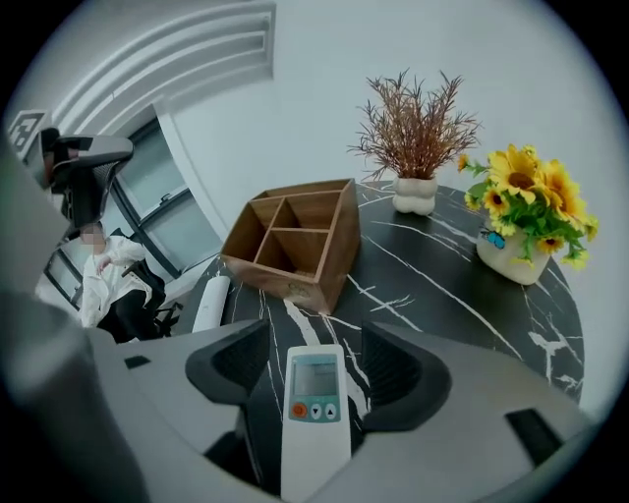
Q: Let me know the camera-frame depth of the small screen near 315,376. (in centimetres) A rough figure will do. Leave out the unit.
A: 12
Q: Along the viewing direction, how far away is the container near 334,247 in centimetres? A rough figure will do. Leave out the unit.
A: 16
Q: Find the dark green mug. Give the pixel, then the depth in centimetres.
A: not in this picture
